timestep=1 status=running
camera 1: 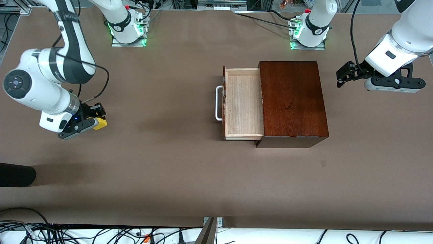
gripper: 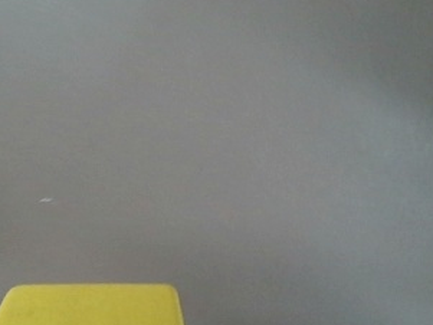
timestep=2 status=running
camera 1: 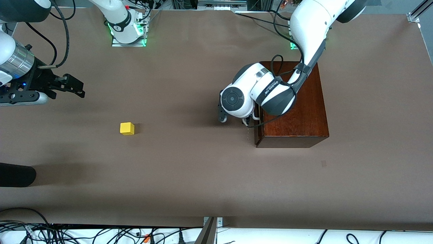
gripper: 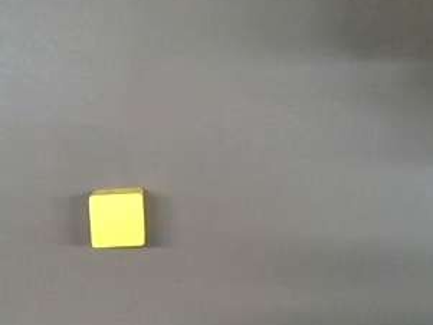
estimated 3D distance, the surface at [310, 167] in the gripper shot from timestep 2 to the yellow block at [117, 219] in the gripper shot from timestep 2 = 19.9 cm
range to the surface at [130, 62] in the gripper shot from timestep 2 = 54.7 cm
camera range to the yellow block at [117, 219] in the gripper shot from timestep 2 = 50.6 cm
